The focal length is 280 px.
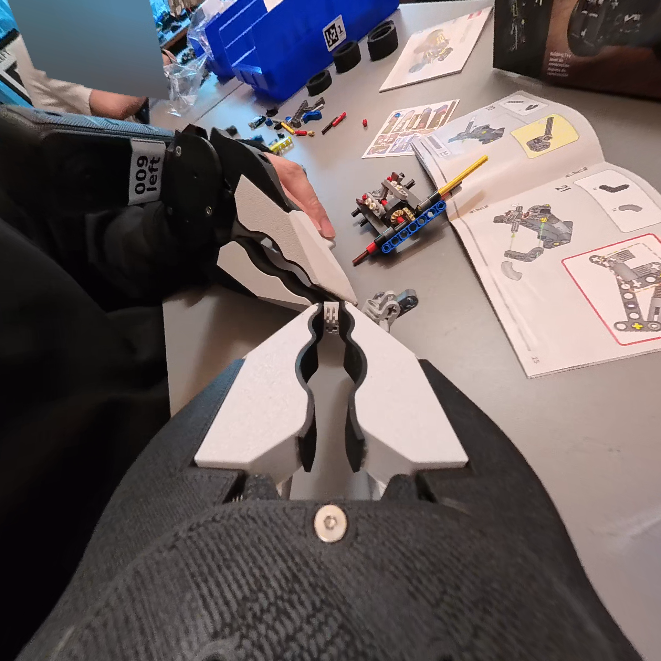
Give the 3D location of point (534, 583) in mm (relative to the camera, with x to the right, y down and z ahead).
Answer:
(32, 39, 43)

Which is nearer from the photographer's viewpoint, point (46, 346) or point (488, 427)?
point (488, 427)

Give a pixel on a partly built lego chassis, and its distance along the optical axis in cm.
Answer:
[400, 214], 23.0 cm

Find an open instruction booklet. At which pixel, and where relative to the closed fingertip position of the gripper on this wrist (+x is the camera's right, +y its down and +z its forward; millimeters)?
(536, 250), offset (132, -37, 25)

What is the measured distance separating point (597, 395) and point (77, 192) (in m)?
0.28

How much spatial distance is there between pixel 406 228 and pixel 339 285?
8.9 centimetres

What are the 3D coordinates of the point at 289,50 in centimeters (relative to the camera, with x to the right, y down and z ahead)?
(-6.8, -45.9, 45.5)

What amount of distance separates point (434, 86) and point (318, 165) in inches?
6.30

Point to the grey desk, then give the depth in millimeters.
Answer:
[527,412], 143 millimeters

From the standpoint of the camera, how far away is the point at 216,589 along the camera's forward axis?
4.2cm

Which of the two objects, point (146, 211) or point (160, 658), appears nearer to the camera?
point (160, 658)

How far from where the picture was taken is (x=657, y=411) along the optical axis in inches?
4.86

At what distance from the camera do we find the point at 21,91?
4.306ft

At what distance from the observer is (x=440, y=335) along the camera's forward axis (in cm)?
18.1

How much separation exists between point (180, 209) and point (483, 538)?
0.23 meters

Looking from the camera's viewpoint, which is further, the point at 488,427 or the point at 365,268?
the point at 365,268

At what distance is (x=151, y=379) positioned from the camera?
10.96 inches

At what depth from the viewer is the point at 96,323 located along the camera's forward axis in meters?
0.26

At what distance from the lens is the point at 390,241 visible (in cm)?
21.4

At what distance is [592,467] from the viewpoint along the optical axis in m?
0.12
